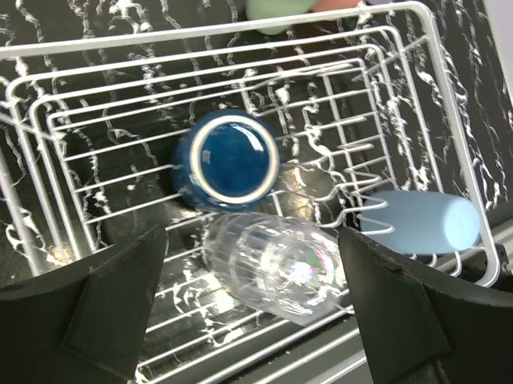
Query: Is the light blue-grey cup near <431, 222> the wrong answer to 'which is more to the right in this image, the light blue-grey cup near <431, 222> or the blue cup near <227, 158>?'
Result: no
Query: Which direction, left or right, do you sweep the light blue-grey cup near <431, 222> to get it closer to the gripper, as the camera sees it?
Result: left
